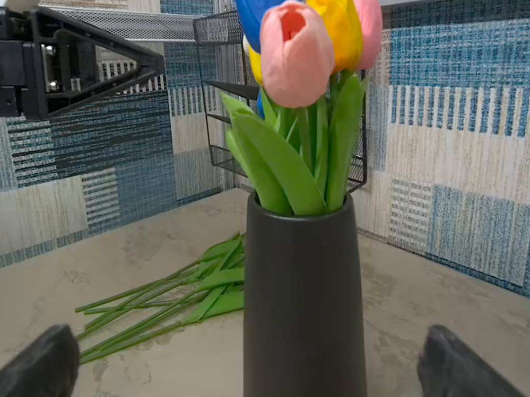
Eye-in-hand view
Relative to the yellow tulip located at (333, 3), which way, right or left in the camera view, is the gripper's sideways misalignment? Return JSON. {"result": "left"}
From the camera's perspective, if the gripper moves sideways to knock the yellow tulip located at (333, 3) aside, is the gripper side closest to the yellow tulip located at (333, 3) its right or left? Return JSON. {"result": "right"}
